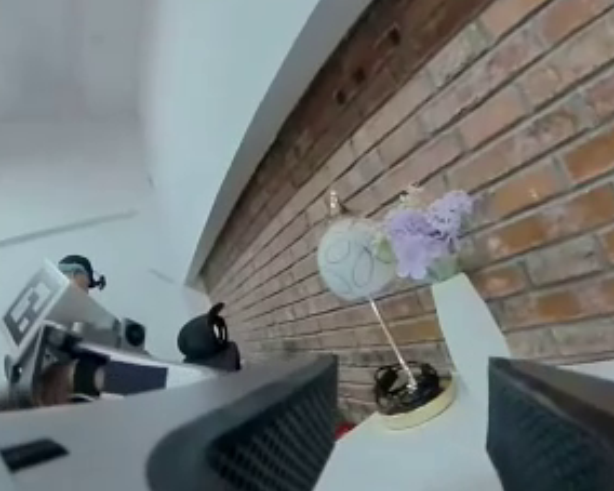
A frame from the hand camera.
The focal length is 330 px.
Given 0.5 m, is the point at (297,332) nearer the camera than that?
No
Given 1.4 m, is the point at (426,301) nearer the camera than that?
Yes
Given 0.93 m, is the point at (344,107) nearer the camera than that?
Yes
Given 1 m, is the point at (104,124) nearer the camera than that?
No
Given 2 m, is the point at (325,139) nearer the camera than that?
Yes
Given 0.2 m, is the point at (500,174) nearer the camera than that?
No
